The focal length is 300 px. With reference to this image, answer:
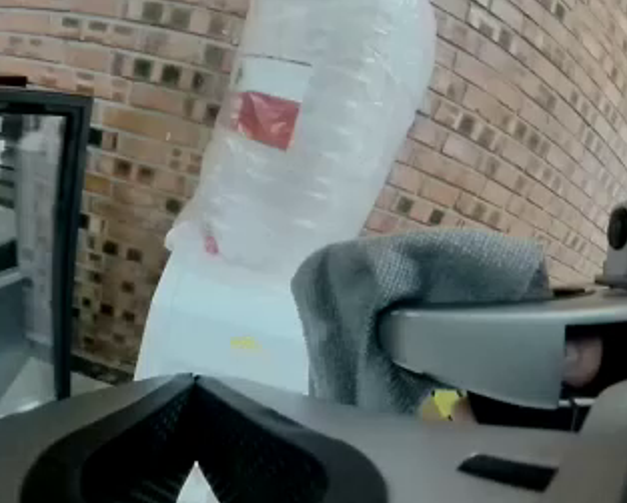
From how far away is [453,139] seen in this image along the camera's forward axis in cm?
74.6

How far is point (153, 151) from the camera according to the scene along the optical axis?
0.584 m

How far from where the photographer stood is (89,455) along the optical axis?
4.7cm

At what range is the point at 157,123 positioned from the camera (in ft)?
1.844

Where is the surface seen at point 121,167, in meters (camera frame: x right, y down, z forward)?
(-0.433, -0.194, 0.578)

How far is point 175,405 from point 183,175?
62.7cm

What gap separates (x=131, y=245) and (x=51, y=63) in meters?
0.518

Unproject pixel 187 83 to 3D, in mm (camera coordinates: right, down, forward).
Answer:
(-251, -366, 549)

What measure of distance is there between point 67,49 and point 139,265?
0.589 m

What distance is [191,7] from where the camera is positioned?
48.4cm

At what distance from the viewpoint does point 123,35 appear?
1.544ft

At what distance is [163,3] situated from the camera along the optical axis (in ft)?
1.521

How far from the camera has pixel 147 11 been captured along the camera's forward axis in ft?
1.512

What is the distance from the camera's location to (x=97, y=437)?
5.3cm

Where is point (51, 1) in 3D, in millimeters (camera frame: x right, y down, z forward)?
(-561, -600, 378)

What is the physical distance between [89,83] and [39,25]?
8.74 inches
